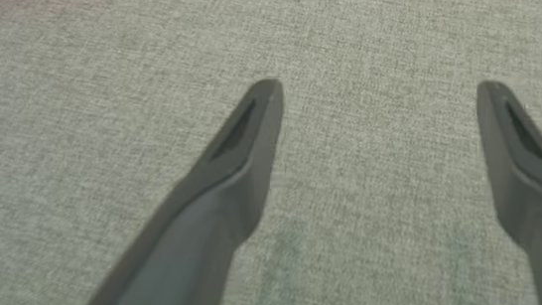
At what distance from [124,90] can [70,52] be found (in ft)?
0.094

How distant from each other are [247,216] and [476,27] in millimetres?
129

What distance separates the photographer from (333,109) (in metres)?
0.161

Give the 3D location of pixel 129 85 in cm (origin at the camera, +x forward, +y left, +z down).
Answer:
(17.5, 4.7, -2.3)

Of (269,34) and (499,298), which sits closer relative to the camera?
(499,298)

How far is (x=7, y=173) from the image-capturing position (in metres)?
0.165

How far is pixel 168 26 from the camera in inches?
7.30

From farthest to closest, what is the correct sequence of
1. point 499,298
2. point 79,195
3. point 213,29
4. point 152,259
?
point 213,29
point 79,195
point 499,298
point 152,259

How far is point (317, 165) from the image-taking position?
0.153 metres

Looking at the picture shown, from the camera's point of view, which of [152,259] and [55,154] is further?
[55,154]

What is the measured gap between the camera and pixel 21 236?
156 mm

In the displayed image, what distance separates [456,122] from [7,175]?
0.141m

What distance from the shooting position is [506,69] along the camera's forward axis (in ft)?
0.526

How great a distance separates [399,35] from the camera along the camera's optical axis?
172mm

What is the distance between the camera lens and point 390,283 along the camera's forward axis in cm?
13.6

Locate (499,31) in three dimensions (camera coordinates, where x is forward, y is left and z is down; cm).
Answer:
(16.8, -8.6, -4.5)

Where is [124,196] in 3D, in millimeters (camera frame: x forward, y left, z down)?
(157, 42, 12)

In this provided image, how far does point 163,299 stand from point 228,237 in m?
0.016

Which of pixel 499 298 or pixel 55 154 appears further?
pixel 55 154

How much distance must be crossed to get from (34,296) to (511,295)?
0.129 meters

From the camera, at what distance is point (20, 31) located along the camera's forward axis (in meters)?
0.192

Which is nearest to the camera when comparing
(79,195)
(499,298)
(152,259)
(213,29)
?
(152,259)

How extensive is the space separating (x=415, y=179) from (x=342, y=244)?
0.097 ft
